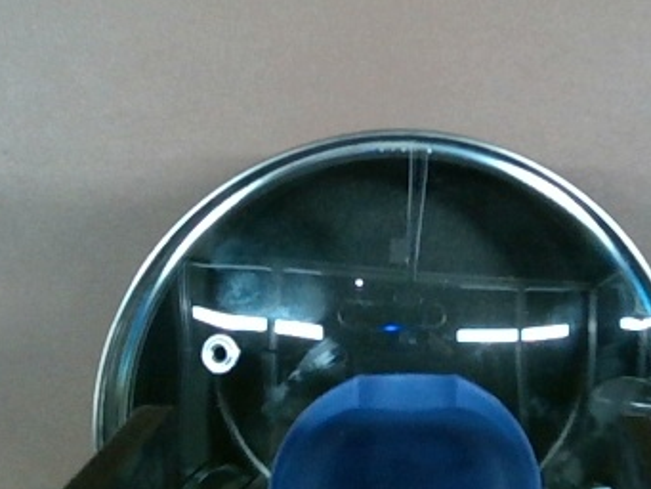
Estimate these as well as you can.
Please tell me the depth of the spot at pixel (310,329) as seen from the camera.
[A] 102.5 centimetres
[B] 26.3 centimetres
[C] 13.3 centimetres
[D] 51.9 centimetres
B
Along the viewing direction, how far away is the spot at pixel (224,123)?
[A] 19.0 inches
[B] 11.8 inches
B
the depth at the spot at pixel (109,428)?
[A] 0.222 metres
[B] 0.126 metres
A
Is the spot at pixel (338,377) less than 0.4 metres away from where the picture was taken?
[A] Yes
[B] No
A
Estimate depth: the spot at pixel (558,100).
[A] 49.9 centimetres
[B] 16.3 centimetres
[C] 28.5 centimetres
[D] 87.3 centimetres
C
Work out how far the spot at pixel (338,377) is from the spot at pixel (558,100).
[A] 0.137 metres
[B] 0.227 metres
A
